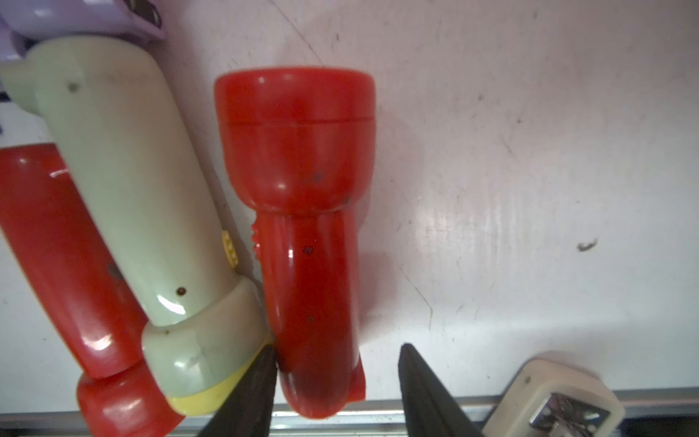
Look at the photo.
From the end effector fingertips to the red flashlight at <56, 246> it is 11 centimetres.
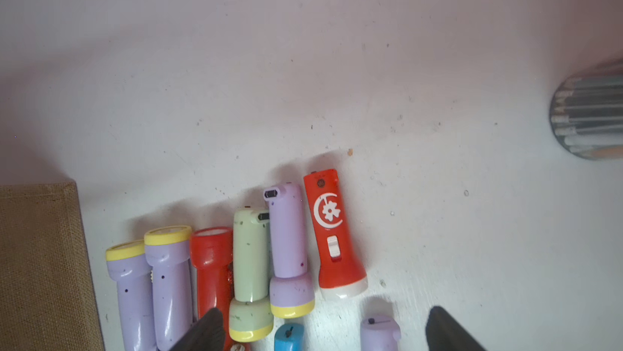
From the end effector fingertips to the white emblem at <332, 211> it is 15 centimetres.
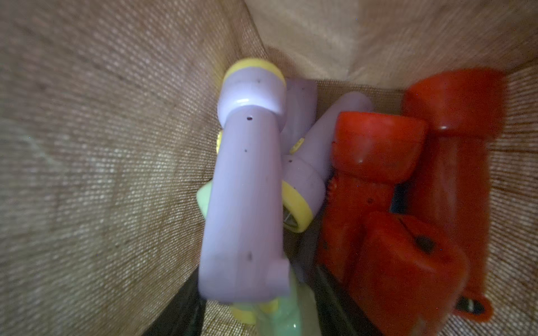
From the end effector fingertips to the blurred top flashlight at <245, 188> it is 5 centimetres.
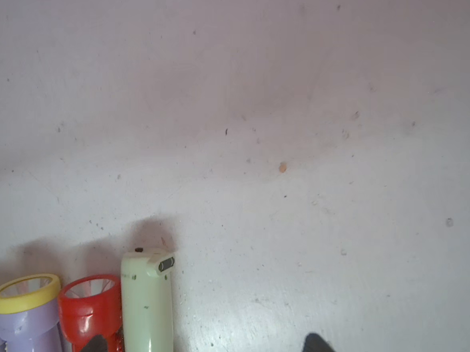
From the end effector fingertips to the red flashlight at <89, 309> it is 12 centimetres.
